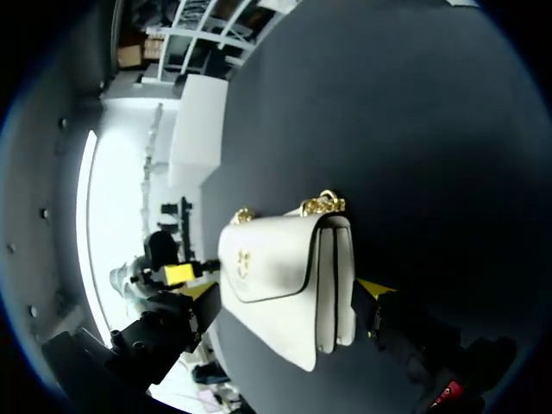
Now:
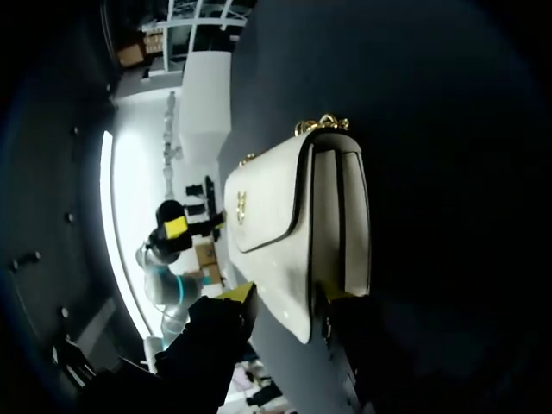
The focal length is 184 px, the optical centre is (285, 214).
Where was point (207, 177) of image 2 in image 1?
[183, 198]
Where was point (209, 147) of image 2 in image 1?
[194, 175]
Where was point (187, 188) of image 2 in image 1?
[162, 206]
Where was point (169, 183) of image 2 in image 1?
[145, 198]
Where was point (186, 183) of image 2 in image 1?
[162, 200]
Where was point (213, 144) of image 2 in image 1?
[199, 174]
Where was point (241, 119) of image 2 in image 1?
[233, 159]
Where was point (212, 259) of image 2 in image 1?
hidden
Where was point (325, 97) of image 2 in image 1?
[324, 174]
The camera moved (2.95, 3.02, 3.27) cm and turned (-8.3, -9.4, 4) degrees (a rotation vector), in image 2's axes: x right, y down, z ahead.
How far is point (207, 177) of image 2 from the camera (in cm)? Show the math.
In image 1: (183, 198)
Lens distortion: too large to triangulate
Depth by eye ≈ 172.4 cm
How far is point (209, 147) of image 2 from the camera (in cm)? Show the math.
In image 1: (194, 175)
Lens distortion: too large to triangulate
Depth by eye ≈ 54.4 cm
